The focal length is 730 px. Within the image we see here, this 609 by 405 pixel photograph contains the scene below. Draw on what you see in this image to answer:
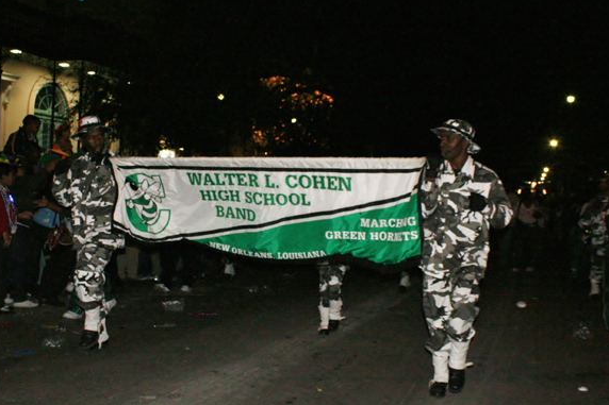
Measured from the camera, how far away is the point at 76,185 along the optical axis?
718 centimetres

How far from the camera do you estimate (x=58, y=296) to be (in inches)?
396

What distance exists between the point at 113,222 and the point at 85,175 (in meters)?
0.69

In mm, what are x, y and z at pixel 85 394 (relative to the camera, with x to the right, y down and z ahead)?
(-1716, 1511, 5667)

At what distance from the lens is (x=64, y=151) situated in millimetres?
9639

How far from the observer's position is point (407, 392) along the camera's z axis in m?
6.03

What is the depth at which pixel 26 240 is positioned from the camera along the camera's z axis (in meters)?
9.55

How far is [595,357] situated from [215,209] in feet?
14.1

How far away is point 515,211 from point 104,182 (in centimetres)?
1254

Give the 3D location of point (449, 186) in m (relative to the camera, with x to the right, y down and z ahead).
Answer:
(1.18, -0.13, 5.97)

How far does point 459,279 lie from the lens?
594 cm

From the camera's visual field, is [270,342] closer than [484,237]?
No

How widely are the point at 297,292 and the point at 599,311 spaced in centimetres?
460

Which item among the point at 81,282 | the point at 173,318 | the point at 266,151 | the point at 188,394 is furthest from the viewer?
the point at 266,151

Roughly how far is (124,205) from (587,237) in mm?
8062

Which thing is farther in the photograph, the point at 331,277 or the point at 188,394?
the point at 331,277

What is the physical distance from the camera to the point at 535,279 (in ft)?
51.6

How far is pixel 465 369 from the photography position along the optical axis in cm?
640

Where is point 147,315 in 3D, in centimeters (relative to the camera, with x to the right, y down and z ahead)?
(-203, 146, 938)

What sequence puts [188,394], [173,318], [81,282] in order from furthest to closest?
[173,318] > [81,282] > [188,394]

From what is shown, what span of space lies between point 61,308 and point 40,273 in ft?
3.93

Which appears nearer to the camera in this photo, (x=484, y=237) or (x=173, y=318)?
(x=484, y=237)

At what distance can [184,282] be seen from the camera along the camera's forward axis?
11820 millimetres
